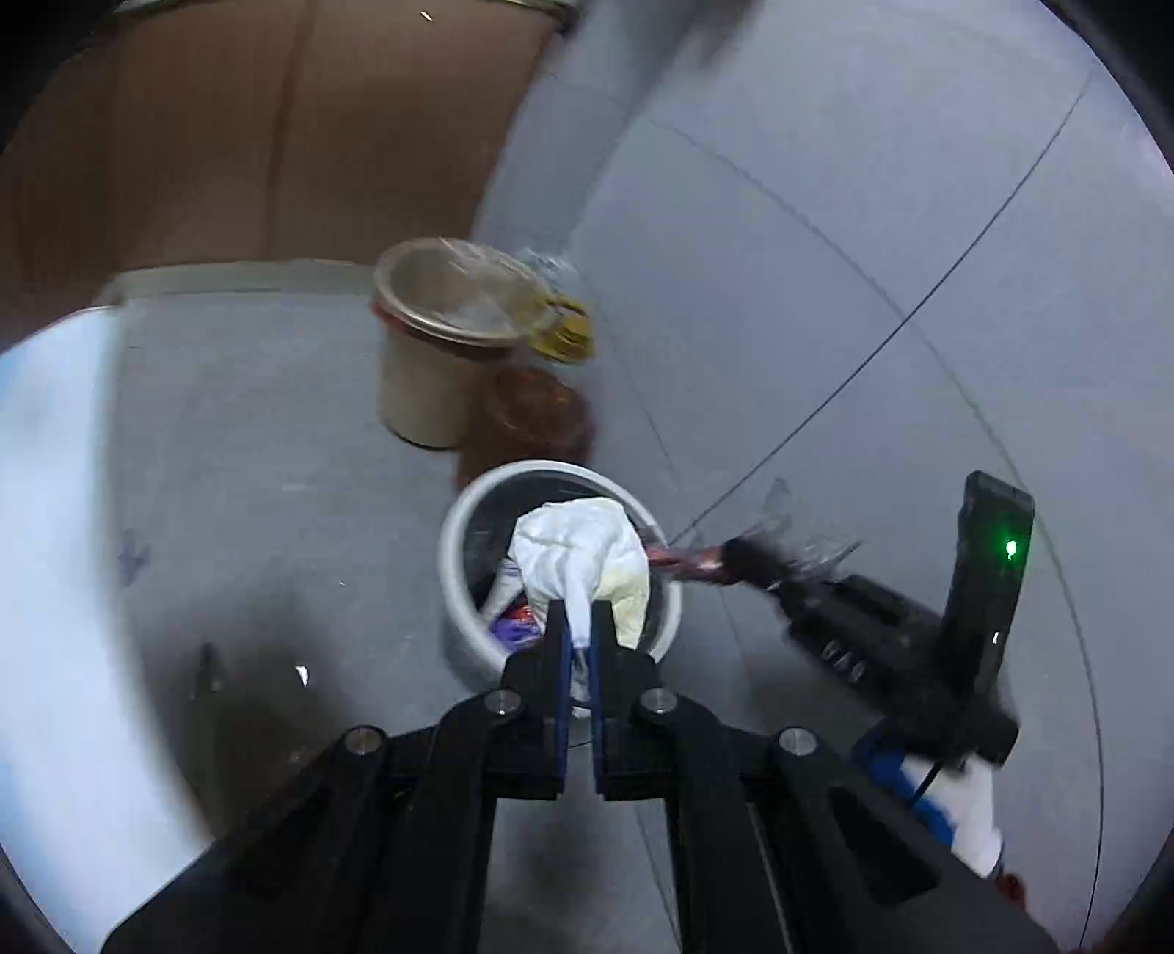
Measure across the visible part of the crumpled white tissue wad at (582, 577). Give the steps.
Real span: about 3.9 cm
Opposite edges: (525, 588), (648, 566)
Span in the image = sqrt((648 - 525)^2 + (588 - 566)^2) = 125 px
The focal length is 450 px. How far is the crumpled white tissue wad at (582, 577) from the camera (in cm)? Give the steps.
Distance = focal length * real span / span in the image = 450 * 3.9 / 125 = 14.0 cm
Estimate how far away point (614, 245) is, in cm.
61.2
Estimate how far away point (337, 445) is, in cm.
67.9
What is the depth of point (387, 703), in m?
0.506
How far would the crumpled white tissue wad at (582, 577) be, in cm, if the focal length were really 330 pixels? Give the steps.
Distance = focal length * real span / span in the image = 330 * 3.9 / 125 = 10.3 cm
